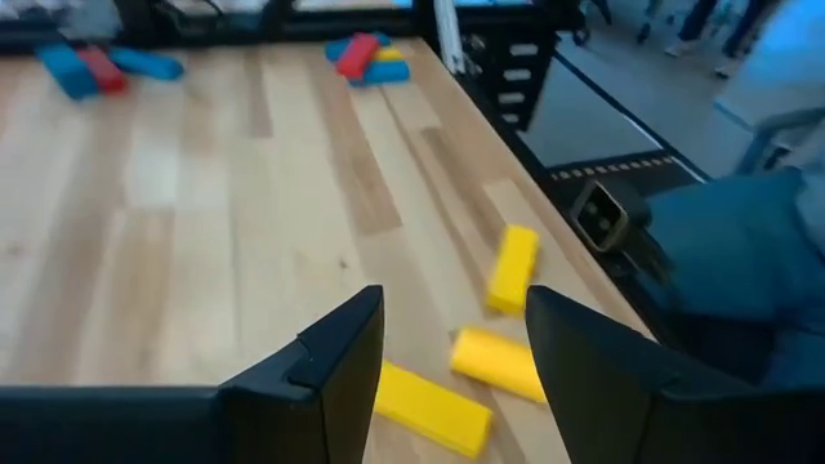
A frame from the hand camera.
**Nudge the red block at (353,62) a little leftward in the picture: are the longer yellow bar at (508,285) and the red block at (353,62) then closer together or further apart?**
further apart

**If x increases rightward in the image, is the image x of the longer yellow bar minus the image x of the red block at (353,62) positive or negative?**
positive

